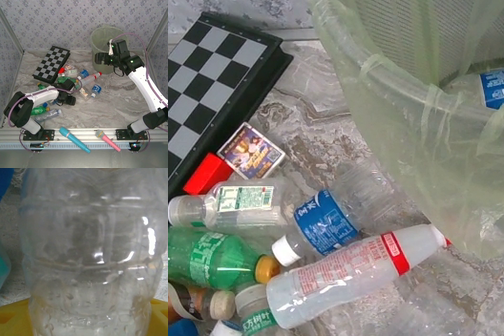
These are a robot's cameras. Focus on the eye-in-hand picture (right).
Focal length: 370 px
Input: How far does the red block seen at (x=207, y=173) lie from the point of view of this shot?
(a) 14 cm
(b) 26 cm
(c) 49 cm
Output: (c)
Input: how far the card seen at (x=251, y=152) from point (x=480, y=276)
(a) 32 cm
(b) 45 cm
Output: (a)
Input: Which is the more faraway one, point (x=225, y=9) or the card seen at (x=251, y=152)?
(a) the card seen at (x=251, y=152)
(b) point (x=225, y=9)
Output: (b)
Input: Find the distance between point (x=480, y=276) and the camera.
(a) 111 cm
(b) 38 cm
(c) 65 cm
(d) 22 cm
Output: (b)
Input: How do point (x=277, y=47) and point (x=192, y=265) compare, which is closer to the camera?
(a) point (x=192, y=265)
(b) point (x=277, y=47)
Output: (a)
